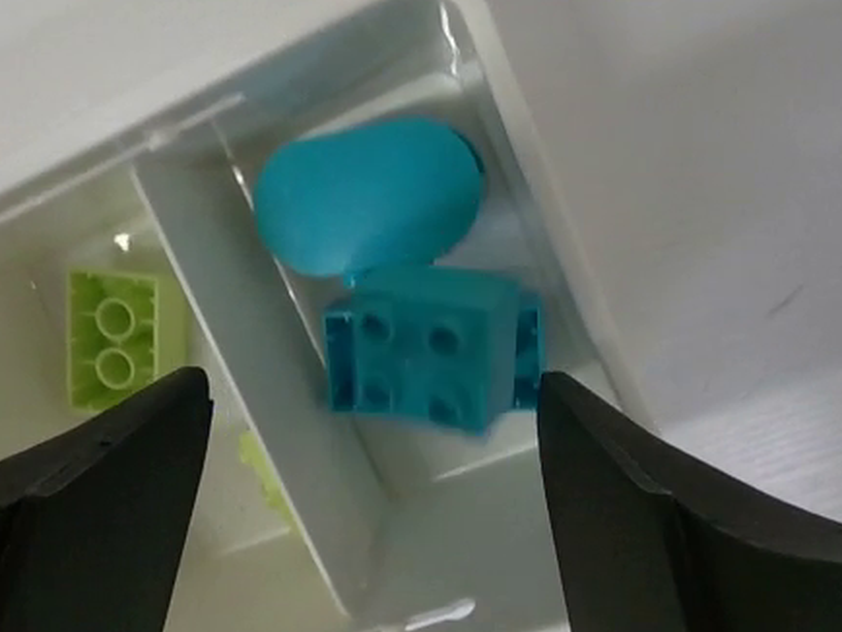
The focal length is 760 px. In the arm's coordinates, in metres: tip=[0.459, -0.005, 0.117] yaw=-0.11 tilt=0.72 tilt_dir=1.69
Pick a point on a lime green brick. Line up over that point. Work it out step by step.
Lime green brick: pixel (130, 324)
Spot straight below the gripper: (420, 328)
Gap right in the image ≈ -0.093 m
Gap up in the image ≈ -0.006 m
Image right, in the arm's axes = (cos(yaw), sin(yaw)) = (cos(-0.11), sin(-0.11)) = (0.994, -0.110)
Image up, in the arm's axes = (-sin(yaw), cos(yaw)) = (0.110, 0.994)
Move = gap right * image right + gap up * image up = -0.093 * (0.994, -0.110) + (-0.006) * (0.110, 0.994) = (-0.093, 0.004) m
New position = tip + move = (0.459, -0.005) + (-0.093, 0.004) = (0.366, -0.001) m
Length of the move = sqrt((-0.093)^2 + 0.004^2) = 0.093 m
Lined up before moving (within 0.02 m)? 0.093 >= 0.02, so no
